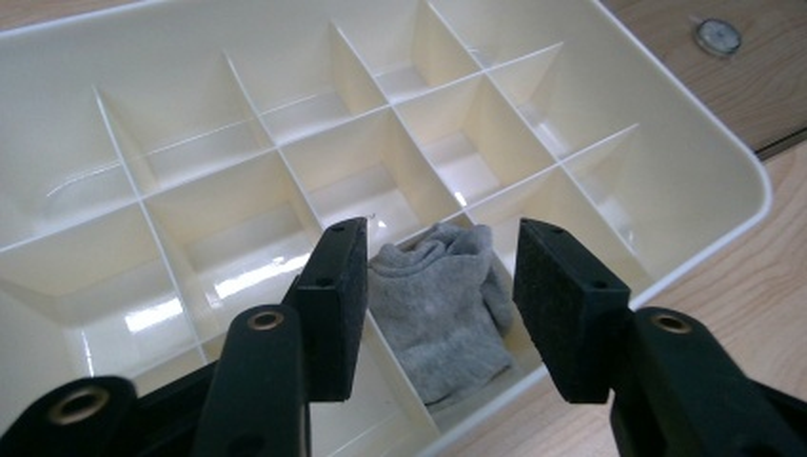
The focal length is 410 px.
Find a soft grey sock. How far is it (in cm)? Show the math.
Location: (438, 299)
Opposite edges: (419, 242), (477, 389)
Size in pixels = √((477 - 419)² + (389 - 242)²) = 158 px
True size ≈ 6.3 cm
Depth = focal length · true size / size in pixels = 410 · 6.3 / 158 = 16.3 cm
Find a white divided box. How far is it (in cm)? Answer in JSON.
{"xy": [219, 124], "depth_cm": 23.5}
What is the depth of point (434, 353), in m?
0.17
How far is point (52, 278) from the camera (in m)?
0.17
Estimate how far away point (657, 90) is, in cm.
19.7
